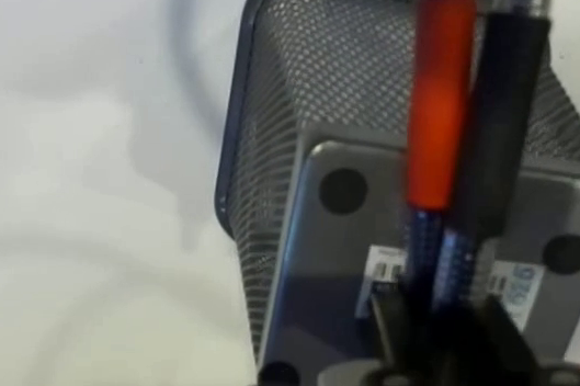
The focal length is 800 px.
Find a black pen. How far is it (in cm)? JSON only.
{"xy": [515, 22], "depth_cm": 13.9}
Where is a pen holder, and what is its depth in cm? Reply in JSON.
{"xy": [310, 176], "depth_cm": 15.9}
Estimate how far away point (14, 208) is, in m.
0.28
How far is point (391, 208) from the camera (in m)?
0.16
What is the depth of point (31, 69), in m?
0.26
